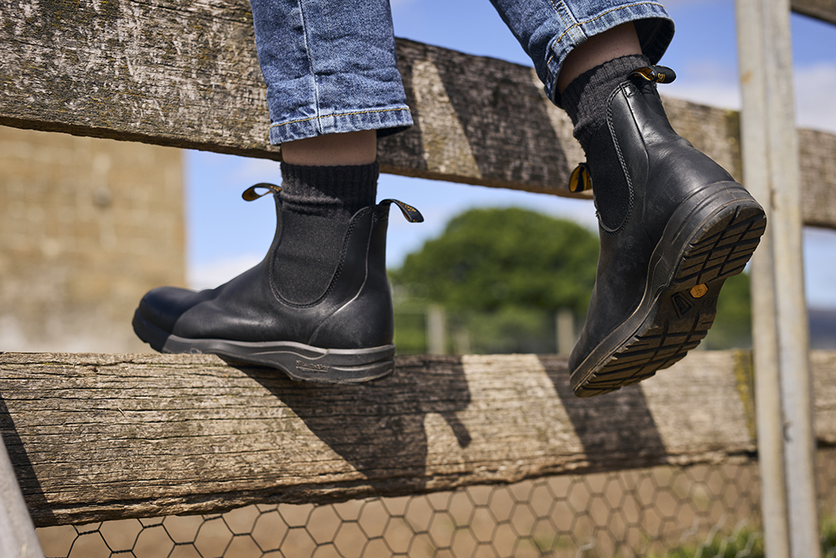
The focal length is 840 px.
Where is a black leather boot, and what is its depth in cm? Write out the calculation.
Location: (655, 242)
Opposite edges: (639, 380), (670, 71)
Apparent size = sqrt((670 - 639)^2 + (380 - 71)^2) = 311 px
Actual size: about 28.6 cm
Depth = focal length * actual size / apparent size = 840 * 28.6 / 311 = 77.2 cm
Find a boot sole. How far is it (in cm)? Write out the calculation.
Location: (281, 355)
Opposite edges: (138, 335), (394, 371)
Apparent size = sqrt((394 - 138)^2 + (371 - 335)^2) = 259 px
Actual size: about 25.7 cm
Depth = focal length * actual size / apparent size = 840 * 25.7 / 259 = 83.4 cm
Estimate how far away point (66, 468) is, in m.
0.799
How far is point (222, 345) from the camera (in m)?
0.874
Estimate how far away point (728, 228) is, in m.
0.723
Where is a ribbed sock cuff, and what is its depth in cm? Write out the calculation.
Location: (596, 94)
Opposite edges: (573, 133), (630, 54)
Apparent size = sqrt((630 - 573)^2 + (133 - 54)^2) = 97 px
Actual size: about 9.2 cm
Depth = focal length * actual size / apparent size = 840 * 9.2 / 97 = 79.7 cm
